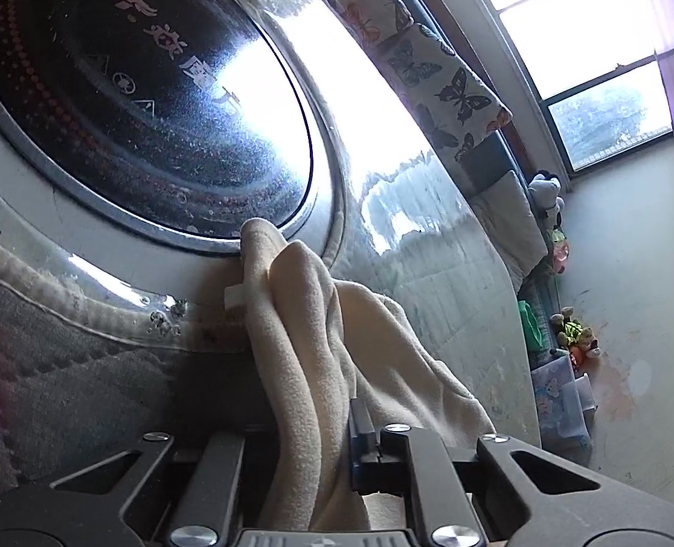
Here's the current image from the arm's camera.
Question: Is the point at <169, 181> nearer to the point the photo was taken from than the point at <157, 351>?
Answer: No

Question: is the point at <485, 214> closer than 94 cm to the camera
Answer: No

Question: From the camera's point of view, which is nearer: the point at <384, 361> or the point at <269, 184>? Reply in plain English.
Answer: The point at <384, 361>, by the look of it.

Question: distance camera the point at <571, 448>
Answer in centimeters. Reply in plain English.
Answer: About 192.7 cm.

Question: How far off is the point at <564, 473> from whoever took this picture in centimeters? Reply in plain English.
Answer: The depth is 7.5 cm.

